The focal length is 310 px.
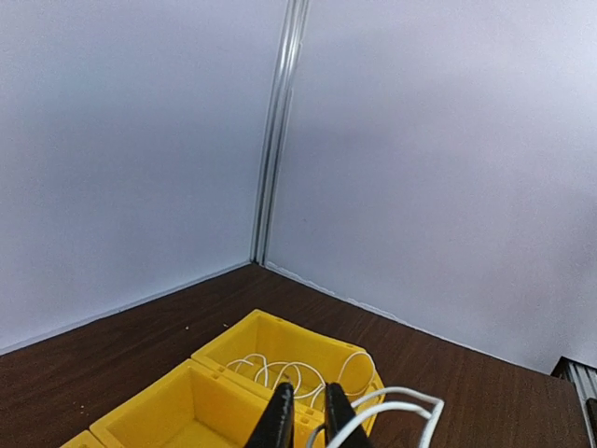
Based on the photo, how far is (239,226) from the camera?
26.24 inches

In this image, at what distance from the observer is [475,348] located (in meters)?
0.52

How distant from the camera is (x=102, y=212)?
15.27 inches

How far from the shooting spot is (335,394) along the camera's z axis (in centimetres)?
8.2

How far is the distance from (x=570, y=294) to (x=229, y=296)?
0.62 metres

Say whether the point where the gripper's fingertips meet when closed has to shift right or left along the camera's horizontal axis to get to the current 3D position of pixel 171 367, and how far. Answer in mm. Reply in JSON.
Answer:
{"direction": "left", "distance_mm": 169}

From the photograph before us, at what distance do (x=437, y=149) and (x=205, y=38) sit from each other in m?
0.45

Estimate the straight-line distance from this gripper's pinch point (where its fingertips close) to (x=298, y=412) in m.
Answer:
0.16

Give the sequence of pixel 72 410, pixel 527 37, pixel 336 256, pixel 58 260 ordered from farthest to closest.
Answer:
pixel 336 256 → pixel 527 37 → pixel 58 260 → pixel 72 410

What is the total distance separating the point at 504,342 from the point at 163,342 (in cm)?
58.5

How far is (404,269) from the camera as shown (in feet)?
1.90

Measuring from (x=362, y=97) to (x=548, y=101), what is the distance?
34.9 cm

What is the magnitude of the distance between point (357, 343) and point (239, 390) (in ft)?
0.86

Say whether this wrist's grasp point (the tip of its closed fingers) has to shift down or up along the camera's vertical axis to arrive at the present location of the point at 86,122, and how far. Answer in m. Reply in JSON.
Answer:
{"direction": "up", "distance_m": 0.200}

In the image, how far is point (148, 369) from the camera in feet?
1.07

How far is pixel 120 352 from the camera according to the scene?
0.34 meters

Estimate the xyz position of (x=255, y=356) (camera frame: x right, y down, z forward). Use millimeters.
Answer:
(-63, 149, 359)

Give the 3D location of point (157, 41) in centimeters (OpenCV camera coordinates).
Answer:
(-22.4, -28.7, 37.4)

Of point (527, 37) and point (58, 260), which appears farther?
point (527, 37)

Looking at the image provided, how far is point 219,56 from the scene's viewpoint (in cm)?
48.2

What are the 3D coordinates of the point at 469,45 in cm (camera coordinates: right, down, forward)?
(29.0, -33.5, 43.9)

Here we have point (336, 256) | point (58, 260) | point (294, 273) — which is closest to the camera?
point (58, 260)

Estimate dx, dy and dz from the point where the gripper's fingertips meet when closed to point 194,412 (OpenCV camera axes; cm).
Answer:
(-11.4, 12.7, 17.5)

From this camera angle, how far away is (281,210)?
704 mm

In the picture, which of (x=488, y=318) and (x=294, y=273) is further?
(x=294, y=273)

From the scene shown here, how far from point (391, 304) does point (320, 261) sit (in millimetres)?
176

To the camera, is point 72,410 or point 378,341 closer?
point 72,410
